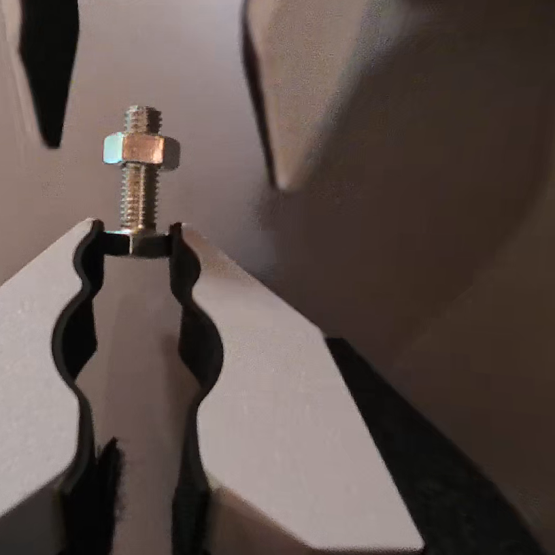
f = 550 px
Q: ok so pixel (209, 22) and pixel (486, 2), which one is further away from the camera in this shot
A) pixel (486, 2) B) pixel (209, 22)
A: B
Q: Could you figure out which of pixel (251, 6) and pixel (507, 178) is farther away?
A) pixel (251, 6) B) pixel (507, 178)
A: B
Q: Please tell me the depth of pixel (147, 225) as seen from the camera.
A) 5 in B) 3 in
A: A
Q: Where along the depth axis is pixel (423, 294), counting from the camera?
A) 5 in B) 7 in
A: A
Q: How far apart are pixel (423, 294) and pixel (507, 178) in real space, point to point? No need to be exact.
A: 1 in
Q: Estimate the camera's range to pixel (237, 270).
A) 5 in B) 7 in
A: A
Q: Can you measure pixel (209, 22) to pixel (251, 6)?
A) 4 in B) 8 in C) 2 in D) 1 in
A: A
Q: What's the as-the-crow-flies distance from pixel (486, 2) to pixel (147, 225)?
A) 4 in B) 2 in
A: A
